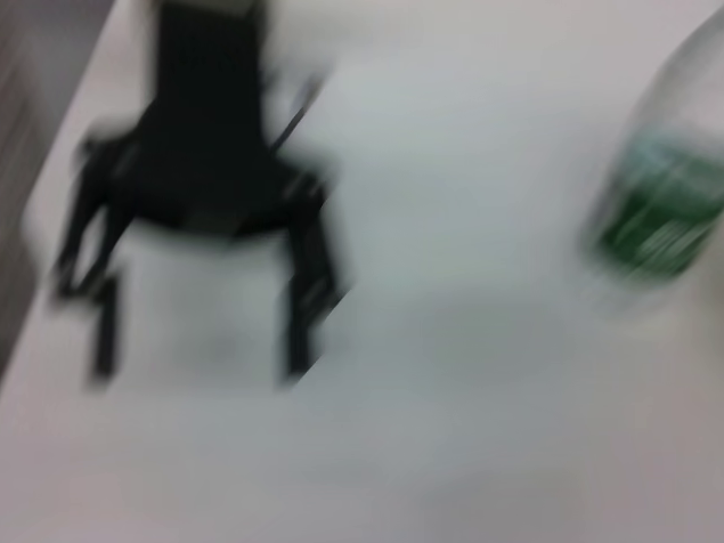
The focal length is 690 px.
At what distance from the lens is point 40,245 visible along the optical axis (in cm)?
39.0

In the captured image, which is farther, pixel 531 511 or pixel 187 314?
pixel 187 314

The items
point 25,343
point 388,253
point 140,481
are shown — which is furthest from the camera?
point 388,253

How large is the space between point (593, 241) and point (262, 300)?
0.178 meters

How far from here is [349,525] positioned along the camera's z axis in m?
0.300

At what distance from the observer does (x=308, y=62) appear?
0.517 m

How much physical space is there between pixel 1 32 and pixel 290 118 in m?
0.520

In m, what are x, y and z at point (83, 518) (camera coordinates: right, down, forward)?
(-0.117, 0.104, 0.294)

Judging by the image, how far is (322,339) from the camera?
361mm

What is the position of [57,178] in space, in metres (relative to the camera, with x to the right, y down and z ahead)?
(-0.185, -0.057, 0.426)

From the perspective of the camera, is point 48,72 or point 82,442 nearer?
point 82,442

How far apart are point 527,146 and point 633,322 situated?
0.488 feet

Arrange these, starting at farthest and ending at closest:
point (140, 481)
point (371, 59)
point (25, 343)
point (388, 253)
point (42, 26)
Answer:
1. point (42, 26)
2. point (371, 59)
3. point (388, 253)
4. point (25, 343)
5. point (140, 481)

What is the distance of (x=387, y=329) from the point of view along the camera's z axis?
1.207 ft

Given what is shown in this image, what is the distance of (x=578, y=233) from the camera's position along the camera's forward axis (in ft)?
1.388

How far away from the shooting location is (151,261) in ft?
1.271

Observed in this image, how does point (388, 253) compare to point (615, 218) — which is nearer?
point (615, 218)

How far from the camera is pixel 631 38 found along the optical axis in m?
0.563

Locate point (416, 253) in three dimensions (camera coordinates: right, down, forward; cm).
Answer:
(3.2, -1.0, 40.4)

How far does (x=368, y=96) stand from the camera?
1.629 feet

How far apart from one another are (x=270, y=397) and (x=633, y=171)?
20.3 centimetres

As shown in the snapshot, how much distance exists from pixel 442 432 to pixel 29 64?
73.5cm
